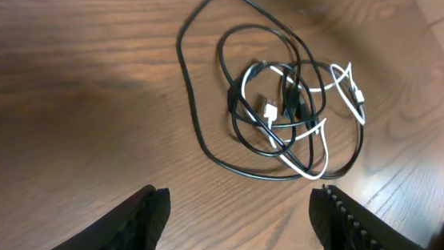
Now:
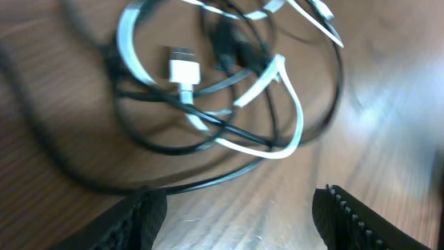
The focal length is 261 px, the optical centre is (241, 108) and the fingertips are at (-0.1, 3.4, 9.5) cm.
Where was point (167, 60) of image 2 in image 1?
[260, 103]
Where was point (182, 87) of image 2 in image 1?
[269, 120]
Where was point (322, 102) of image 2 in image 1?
[342, 158]
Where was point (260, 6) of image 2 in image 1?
[318, 84]
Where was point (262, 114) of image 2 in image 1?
[305, 150]
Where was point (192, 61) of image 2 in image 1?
[274, 106]
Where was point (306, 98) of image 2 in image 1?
[331, 152]
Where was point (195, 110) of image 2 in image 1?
[272, 133]
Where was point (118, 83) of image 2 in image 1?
[234, 108]
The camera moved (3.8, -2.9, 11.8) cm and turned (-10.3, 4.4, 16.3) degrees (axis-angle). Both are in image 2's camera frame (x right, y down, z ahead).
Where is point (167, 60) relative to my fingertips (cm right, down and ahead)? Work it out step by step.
Same point in image 1: (260, 103)
Lens distortion: small
With the camera's turn undone = (260, 103) rotated by (10.3, -4.4, -16.3) degrees = (231, 54)
Disparity in x = 231 − 167 = 64 px
Pixels from centre = 231 − 241 = -10 px
Depth = (focal length × move right − pixels from centre × move ahead) / disparity = (261 × 3.8 − (-10) × 11.8) / 64 = (991.8 − (-118)) / 64 = 1109.8 / 64 = 17.3 cm
Right of the camera = (x − centre x) × depth / focal length = (167 − 241) × 17.3 / 261 = -4.9 cm
Down from the camera = (y − centre y) × depth / focal length = (60 − 108) × 17.3 / 261 = -3.2 cm
Offset = (right, down, depth) − fingertips = (-4.9, -3.2, 17.3) − (-0.1, 3.4, 9.5) = (-4.8, -6.6, 7.8) cm
If I closed now, would that point be between the fingertips? no
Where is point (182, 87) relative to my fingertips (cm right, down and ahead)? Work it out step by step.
Same point in image 1: (269, 120)
Lens distortion: small
With the camera's turn undone = (269, 120) rotated by (10.3, -4.4, -16.3) degrees = (245, 68)
Disparity in x = 245 − 182 = 63 px
Pixels from centre = 245 − 241 = 4 px
Depth = (focal length × move right − pixels from centre × move ahead) / disparity = (261 × 3.8 − 4 × 11.8) / 63 = (991.8 − 47.2) / 63 = 944.6 / 63 = 15.0 cm
Right of the camera = (x − centre x) × depth / focal length = (182 − 241) × 15.0 / 261 = -3.4 cm
Down from the camera = (y − centre y) × depth / focal length = (87 − 108) × 15.0 / 261 = -1.2 cm
Offset = (right, down, depth) − fingertips = (-3.4, -1.2, 15.0) − (-0.1, 3.4, 9.5) = (-3.3, -4.6, 5.5) cm
If I closed now, would that point be between the fingertips? no
